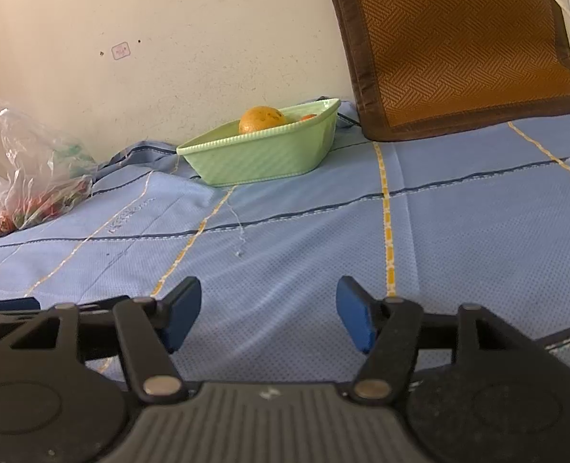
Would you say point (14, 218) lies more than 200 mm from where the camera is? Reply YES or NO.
YES

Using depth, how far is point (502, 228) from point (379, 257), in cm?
They're about 8.1 cm apart.

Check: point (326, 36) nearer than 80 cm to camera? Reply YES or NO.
YES

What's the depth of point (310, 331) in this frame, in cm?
17.2 cm.

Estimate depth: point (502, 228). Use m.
It's 0.191 m away.

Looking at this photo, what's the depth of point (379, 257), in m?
Around 0.208 m.

